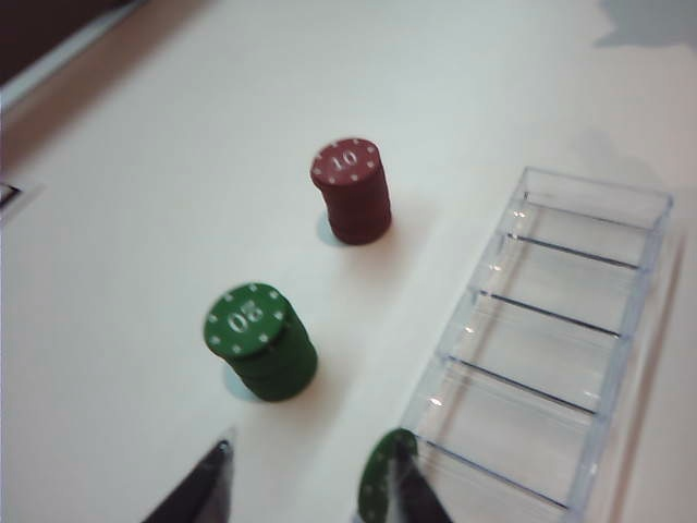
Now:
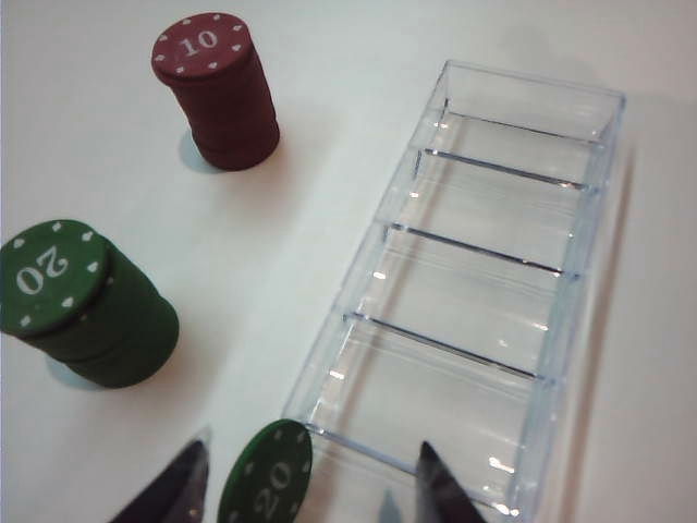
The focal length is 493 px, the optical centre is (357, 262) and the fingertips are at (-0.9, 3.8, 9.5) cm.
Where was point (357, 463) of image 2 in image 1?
[450, 469]
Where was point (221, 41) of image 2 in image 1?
[359, 160]
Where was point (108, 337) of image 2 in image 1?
[280, 363]
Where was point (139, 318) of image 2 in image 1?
[299, 352]
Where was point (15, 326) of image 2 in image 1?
[229, 352]
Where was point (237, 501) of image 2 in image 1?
[372, 479]
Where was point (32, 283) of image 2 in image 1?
[239, 325]
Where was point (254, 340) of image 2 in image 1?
[372, 373]
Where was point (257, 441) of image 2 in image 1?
[386, 438]
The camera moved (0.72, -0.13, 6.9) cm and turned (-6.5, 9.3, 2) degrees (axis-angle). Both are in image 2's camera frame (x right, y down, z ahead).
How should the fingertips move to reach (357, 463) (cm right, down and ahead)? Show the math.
Same point in image 1: (450, 469)
Lens distortion: small
Corrected for the turn = (450, 469) rotated by (6.5, -9.3, -2) degrees = (373, 401)
Disparity in y = 401 − 463 = -62 px
Pixels from centre = 401 − 262 = 139 px
Depth = (focal length × move down − pixels from centre × move ahead) / disparity = (493 × (-0.13) − 139 × 6.9) / (-62) = (-64.09 − 959.1) / (-62) = -1023.19 / (-62) = 16.5 cm
Right of the camera = (x − centre x) × depth / focal length = (357 − 357) × 16.5 / 493 = 0.0 cm
Down from the camera = (y − centre y) × depth / focal length = (463 − 262) × 16.5 / 493 = 6.7 cm
From the fingertips = (right, down, depth) − fingertips = (0.0, 6.7, 16.5) − (-0.9, 3.8, 9.5) = (0.9, 2.9, 7.0) cm
If I closed now, would that point be between the fingertips? no
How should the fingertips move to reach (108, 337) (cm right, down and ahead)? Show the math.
Same point in image 1: (280, 363)
Lens distortion: small
Corrected for the turn = (280, 363) rotated by (6.5, -9.3, -2) degrees = (200, 313)
Disparity in x = 200 − 108 = 92 px
Pixels from centre = 200 − 357 = -157 px
Depth = (focal length × move right − pixels from centre × move ahead) / disparity = (493 × 0.72 − (-157) × 6.9) / 92 = (354.96 − (-1083.3)) / 92 = 1438.26 / 92 = 15.6 cm
Right of the camera = (x − centre x) × depth / focal length = (108 − 357) × 15.6 / 493 = -7.9 cm
Down from the camera = (y − centre y) × depth / focal length = (337 − 262) × 15.6 / 493 = 2.4 cm
From the fingertips = (right, down, depth) − fingertips = (-7.9, 2.4, 15.6) − (-0.9, 3.8, 9.5) = (-7.0, -1.4, 6.1) cm
If I closed now, would that point be between the fingertips? no
